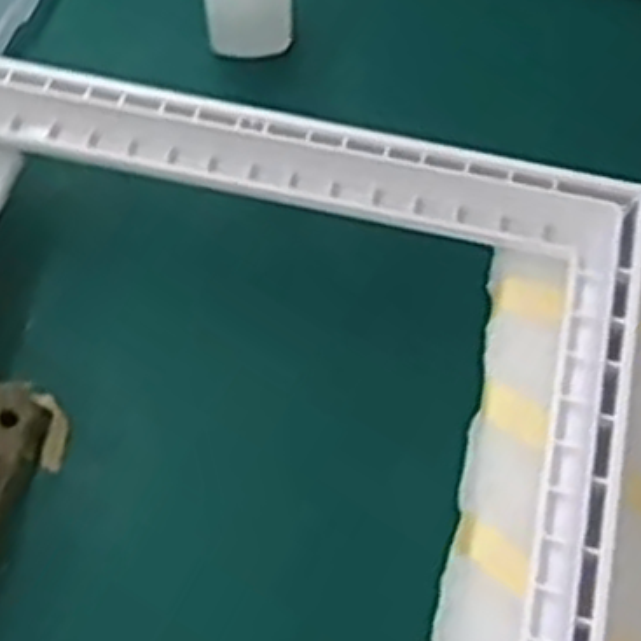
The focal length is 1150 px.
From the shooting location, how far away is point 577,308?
1.280 ft

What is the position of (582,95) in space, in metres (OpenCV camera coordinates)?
(0.115, -0.100, 0.503)

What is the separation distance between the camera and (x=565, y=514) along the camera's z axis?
36.5 centimetres

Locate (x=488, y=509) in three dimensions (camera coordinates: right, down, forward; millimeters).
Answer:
(54, 60, 381)

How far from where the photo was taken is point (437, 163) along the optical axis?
1.279 ft

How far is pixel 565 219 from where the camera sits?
39.9 cm

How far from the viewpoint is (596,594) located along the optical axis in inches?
13.32

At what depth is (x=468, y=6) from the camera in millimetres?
504

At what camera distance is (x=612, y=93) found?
501 millimetres

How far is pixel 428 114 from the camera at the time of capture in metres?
0.501

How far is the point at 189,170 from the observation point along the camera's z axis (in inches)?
16.03

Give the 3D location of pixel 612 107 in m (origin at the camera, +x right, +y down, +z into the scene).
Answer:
(0.128, -0.094, 0.501)
